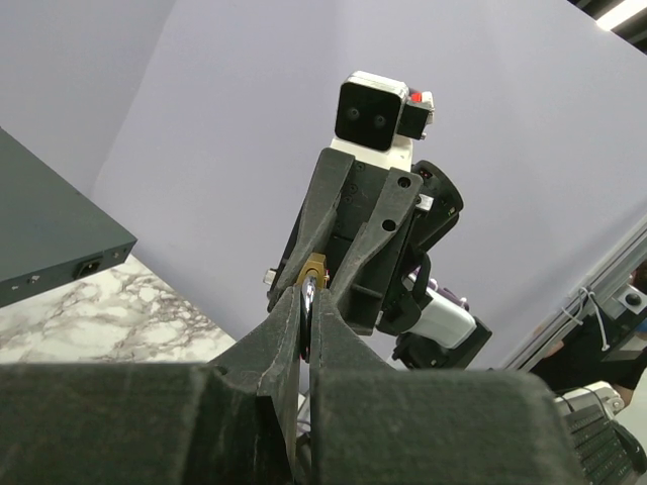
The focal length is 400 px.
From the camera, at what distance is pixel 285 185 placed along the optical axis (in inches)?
34.71

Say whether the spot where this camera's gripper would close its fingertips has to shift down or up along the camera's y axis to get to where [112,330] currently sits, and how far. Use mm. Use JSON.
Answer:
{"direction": "down", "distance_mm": 144}

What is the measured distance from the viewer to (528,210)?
76.8 centimetres

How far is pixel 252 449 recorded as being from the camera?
0.058 meters

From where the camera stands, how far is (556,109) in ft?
2.363

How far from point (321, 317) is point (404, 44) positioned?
78.3 cm

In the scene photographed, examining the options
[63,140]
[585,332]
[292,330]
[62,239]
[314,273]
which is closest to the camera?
[292,330]

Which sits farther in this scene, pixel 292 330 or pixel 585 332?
pixel 585 332

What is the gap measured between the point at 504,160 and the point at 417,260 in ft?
1.698

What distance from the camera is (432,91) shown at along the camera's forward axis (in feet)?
2.509

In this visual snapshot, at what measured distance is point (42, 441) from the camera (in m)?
0.031

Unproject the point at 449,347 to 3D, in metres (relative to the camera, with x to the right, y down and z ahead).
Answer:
(0.168, 0.136, 0.540)

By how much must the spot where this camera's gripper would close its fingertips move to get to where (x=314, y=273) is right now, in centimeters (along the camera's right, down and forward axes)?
(0.2, -0.8, 1.4)

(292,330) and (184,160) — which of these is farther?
(184,160)

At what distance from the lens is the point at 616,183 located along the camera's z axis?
2.364 feet

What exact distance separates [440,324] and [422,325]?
35 mm

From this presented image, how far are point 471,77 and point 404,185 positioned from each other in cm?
62.1

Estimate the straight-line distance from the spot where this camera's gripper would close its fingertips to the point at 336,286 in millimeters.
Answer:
32

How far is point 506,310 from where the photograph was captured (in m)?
0.820

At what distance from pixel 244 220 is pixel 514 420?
921 mm

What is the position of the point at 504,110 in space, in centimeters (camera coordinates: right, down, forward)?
(33.7, -25.8, 74.1)

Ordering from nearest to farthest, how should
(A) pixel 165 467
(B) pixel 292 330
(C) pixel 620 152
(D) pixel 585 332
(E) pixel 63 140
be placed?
(A) pixel 165 467, (B) pixel 292 330, (C) pixel 620 152, (D) pixel 585 332, (E) pixel 63 140

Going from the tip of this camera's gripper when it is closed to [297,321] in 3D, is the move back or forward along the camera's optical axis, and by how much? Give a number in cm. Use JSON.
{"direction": "back", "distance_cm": 4.1}

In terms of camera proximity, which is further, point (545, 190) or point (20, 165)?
point (545, 190)

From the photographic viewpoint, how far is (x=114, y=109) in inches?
35.28

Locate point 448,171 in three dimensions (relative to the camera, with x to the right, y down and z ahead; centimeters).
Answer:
(24.4, -15.2, 79.0)

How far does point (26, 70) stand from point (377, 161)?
72.3 cm
